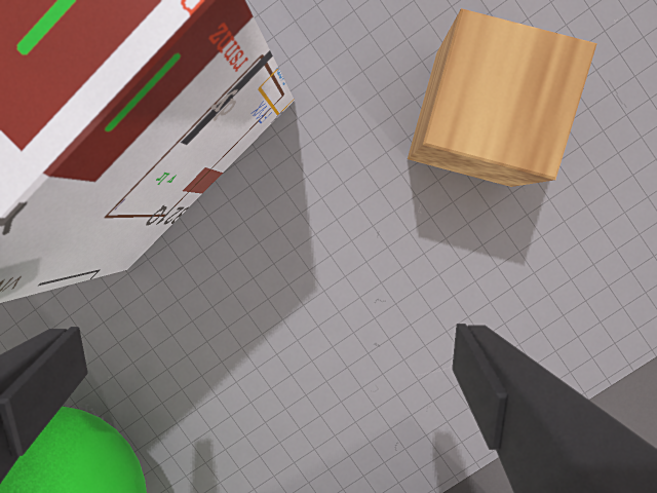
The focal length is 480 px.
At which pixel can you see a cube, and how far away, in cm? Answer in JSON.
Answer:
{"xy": [501, 101], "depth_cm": 12.1}

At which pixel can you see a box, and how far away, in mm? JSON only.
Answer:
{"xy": [118, 126], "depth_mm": 83}

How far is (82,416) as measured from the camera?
142 millimetres

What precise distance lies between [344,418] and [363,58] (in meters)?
0.120

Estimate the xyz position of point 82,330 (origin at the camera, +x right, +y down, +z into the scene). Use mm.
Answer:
(-85, 29, 166)

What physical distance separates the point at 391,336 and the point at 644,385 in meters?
0.085

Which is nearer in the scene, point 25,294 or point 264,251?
point 25,294

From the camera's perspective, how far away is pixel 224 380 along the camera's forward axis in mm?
165

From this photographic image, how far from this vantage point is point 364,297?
161 millimetres

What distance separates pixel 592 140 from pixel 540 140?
4.6 centimetres

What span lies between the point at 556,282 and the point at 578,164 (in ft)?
0.127

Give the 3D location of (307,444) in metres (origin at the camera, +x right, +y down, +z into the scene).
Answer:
(-0.007, 0.068, 0.165)

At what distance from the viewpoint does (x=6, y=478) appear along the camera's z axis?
11.5cm

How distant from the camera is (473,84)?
12.1 centimetres

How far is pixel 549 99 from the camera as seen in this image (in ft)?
0.394

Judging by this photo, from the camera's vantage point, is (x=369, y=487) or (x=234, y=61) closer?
(x=234, y=61)

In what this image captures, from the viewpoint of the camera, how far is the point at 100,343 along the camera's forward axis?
0.544ft

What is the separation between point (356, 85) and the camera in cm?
15.6

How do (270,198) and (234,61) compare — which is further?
(270,198)
